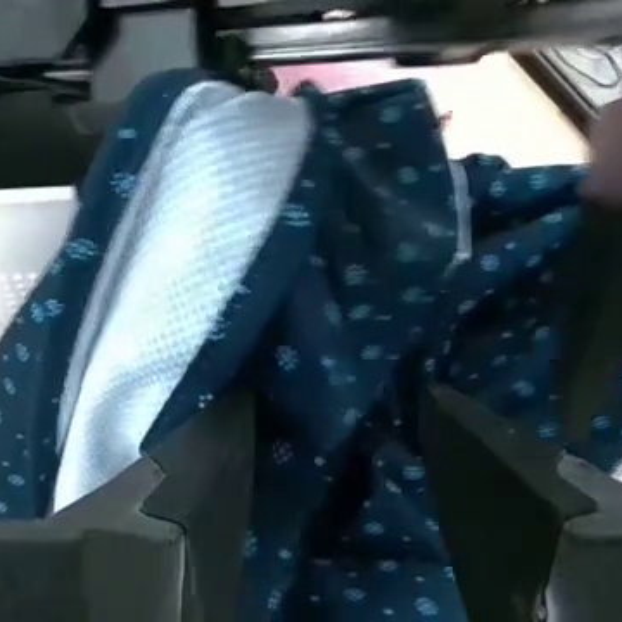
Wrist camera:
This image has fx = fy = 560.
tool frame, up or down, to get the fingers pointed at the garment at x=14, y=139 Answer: Up.
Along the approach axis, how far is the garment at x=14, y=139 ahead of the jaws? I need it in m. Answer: Approx. 0.226 m.
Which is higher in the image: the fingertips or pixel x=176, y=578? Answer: The fingertips.
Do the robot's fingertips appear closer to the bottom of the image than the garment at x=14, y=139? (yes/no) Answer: Yes.
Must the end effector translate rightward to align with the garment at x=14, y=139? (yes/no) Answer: No.
